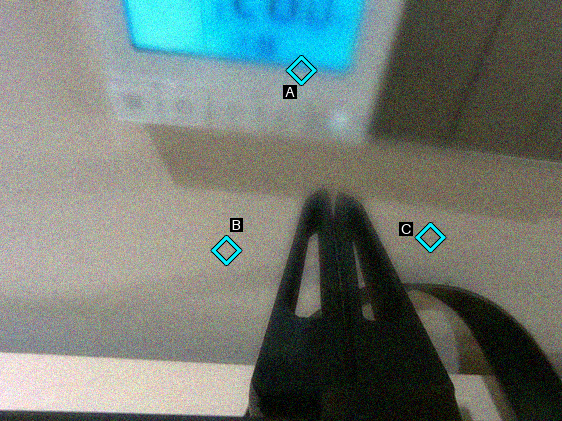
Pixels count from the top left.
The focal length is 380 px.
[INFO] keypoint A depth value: 115 millimetres
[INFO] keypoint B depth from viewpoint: 206 millimetres
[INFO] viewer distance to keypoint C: 192 millimetres
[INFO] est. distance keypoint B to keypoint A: 117 millimetres
